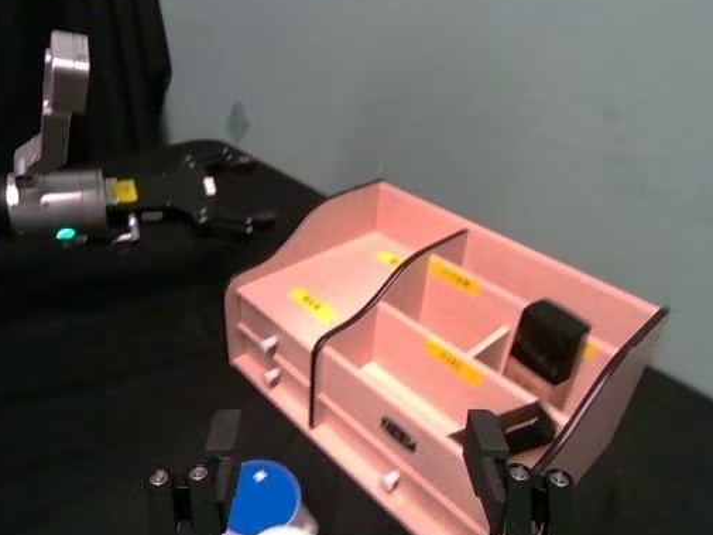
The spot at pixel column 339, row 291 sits 0.48 metres from the camera.
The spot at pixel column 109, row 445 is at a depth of 0.43 metres.
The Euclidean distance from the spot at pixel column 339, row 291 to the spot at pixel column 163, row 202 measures 0.18 metres.
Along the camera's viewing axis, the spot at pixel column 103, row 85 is 1.01 metres out.
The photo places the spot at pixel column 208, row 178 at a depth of 0.52 metres.
